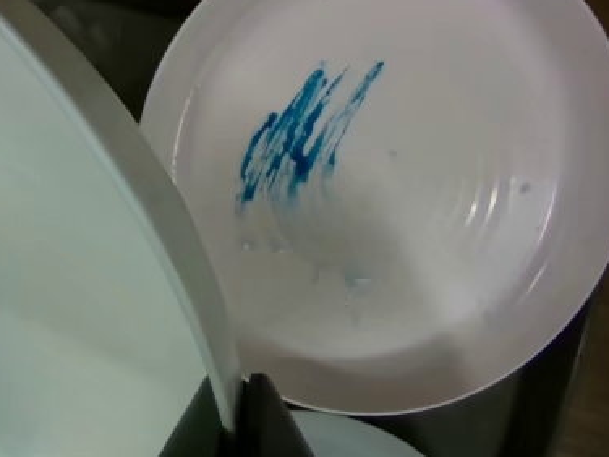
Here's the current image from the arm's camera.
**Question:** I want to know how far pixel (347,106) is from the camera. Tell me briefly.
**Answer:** Approximately 20.7 centimeters.

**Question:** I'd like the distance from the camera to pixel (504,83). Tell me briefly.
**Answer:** That's 21.5 centimeters.

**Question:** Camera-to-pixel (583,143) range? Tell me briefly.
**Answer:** The depth is 21.8 centimeters.

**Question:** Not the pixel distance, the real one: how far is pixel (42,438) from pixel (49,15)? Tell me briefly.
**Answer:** ~16.1 centimeters

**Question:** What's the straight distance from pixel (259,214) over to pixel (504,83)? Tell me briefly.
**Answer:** Somewhere around 10.9 centimeters.

